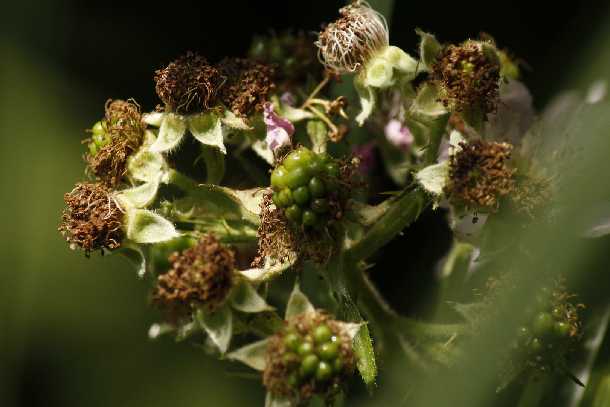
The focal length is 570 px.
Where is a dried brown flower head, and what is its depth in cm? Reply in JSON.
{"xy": [195, 278], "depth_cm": 6.7}
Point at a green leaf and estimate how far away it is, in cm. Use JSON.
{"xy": [360, 342], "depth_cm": 6.8}
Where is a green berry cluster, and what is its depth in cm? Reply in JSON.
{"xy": [549, 329], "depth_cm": 6.8}
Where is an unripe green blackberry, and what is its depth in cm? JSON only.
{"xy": [309, 358], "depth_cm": 6.4}
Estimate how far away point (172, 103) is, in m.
0.079
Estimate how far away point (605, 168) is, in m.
0.045
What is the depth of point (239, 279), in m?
0.070
